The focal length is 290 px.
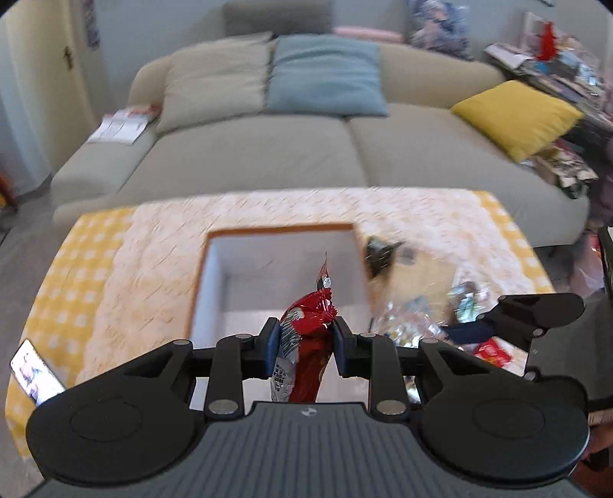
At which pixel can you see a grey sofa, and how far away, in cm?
(345, 153), 77.9 cm

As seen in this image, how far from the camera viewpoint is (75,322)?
1.317ft

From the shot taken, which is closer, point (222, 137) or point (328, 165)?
point (328, 165)

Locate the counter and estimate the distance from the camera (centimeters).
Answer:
(153,261), 50.3 centimeters

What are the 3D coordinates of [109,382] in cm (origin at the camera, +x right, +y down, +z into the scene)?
(-5.5, 3.5, 6.0)

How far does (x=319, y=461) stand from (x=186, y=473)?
1.01 inches

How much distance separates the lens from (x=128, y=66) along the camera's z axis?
1057 millimetres

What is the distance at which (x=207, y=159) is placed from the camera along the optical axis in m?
0.75

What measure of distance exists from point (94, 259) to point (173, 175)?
0.33 meters

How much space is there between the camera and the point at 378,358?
8.5 cm

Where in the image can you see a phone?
(36, 374)

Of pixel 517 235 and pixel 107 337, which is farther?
pixel 517 235

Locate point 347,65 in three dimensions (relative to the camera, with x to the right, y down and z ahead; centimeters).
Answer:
(15.1, -72.3, 90.5)

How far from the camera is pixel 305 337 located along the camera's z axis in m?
0.13

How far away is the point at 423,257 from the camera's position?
42.5 centimetres

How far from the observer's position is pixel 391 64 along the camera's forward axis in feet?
3.34

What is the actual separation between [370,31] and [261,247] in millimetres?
1287

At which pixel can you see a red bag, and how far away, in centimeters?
[306,337], 13.0 centimeters

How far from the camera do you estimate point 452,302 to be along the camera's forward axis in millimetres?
385

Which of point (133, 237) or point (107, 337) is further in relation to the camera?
point (133, 237)

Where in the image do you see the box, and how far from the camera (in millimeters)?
(208, 276), 392 millimeters

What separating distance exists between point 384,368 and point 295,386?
0.07 meters
